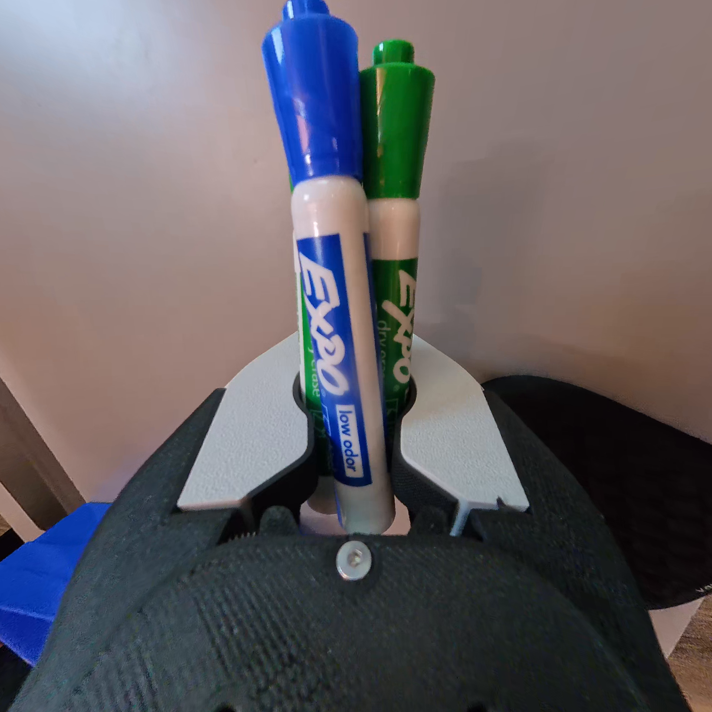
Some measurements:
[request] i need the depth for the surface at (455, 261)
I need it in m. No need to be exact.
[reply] About 0.15 meters
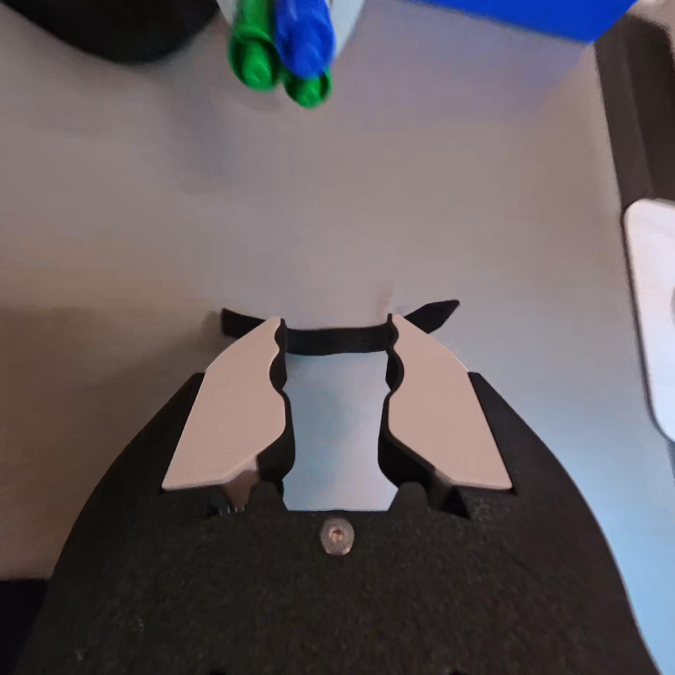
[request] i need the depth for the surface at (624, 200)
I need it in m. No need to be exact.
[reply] About 0.28 meters
